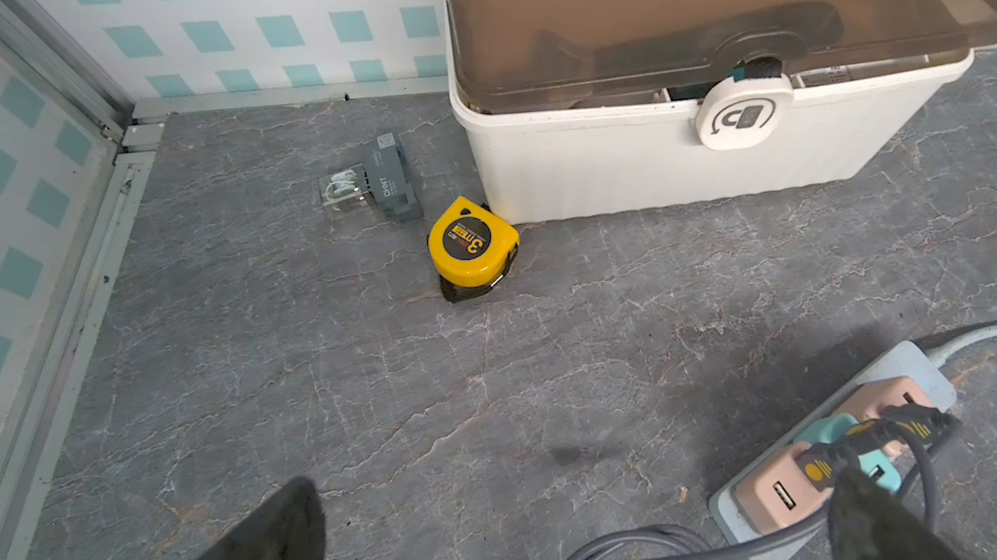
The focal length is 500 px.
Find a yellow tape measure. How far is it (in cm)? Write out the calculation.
Location: (470, 237)
Edges: (442, 291), (493, 214)
Apparent size = √((493 - 442)² + (291 - 214)²) = 92 px
Physical size ≈ 6.5 cm
Distance from the camera = focal length × physical size / apparent size = 500 × 6.5 / 92 = 35.3 cm
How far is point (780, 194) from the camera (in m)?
0.42
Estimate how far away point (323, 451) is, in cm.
32.0
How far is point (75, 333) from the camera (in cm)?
36.4
